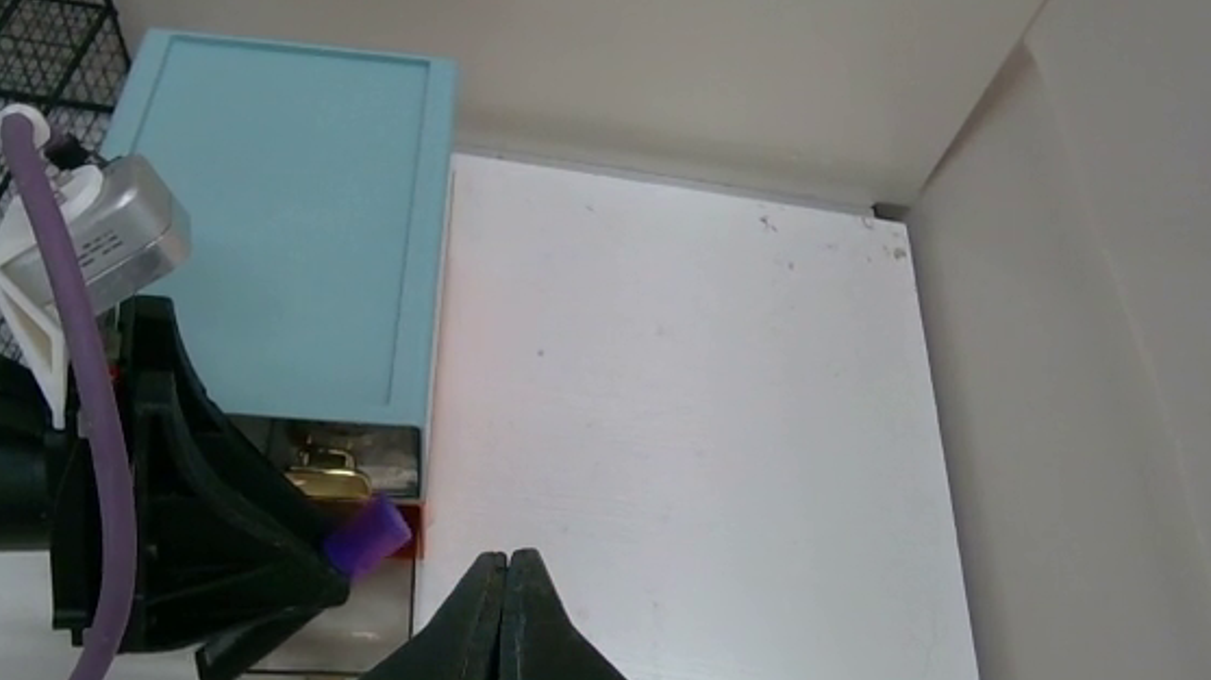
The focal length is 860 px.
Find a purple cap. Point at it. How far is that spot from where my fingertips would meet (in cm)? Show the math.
Where the fingertips would meet: pixel (511, 569), depth ≈ 14.9 cm
Purple cap: pixel (375, 533), depth ≈ 34.2 cm
Ahead = object depth - fingertip depth = 34.2 - 14.9 = 19.3 cm
Right of the fingertips ≈ -6.1 cm
Down from the fingertips ≈ 1.1 cm
Straight-line distance = sqrt(ahead^2 + right^2 + down^2) = sqrt(19.3^2 + (-6.1)^2 + 1.1^2) = 20.3 cm
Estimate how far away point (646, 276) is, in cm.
58.9
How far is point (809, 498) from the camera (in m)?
0.52
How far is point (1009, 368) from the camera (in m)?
0.51
